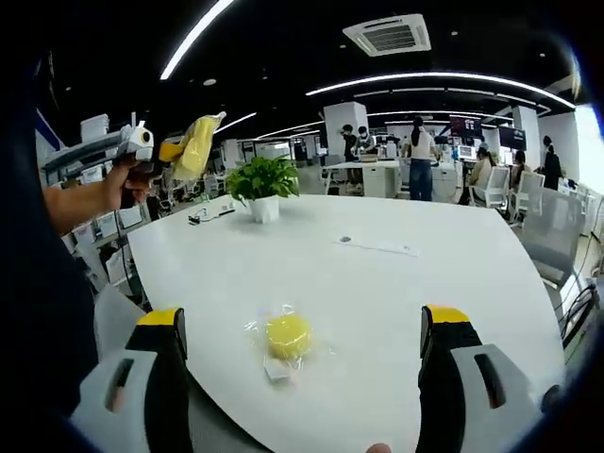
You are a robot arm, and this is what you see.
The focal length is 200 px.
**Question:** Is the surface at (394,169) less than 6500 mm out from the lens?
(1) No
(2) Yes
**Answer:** 2

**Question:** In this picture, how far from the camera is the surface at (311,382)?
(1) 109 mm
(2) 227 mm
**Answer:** 2

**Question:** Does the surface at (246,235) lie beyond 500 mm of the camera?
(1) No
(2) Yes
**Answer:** 2

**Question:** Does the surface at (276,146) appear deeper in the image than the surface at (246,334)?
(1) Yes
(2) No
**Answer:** 1

